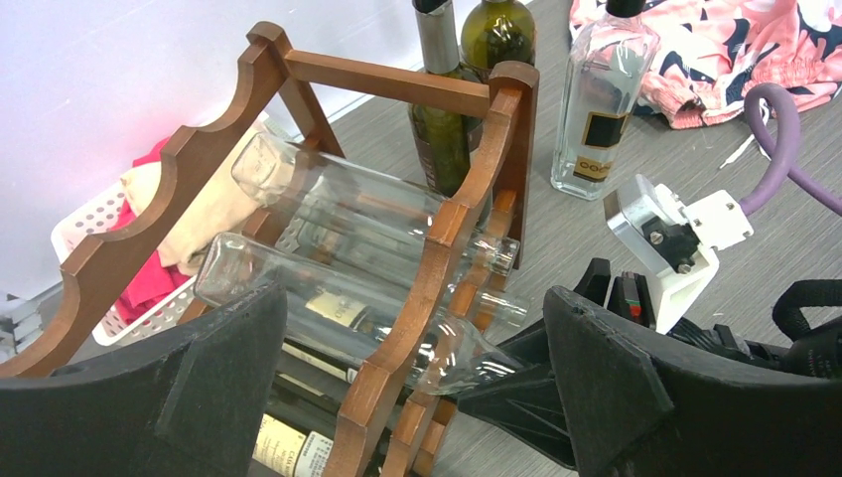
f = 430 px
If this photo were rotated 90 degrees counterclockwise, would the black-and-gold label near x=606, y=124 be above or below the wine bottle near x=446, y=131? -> above
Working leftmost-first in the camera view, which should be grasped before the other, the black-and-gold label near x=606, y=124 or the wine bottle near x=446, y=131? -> the wine bottle
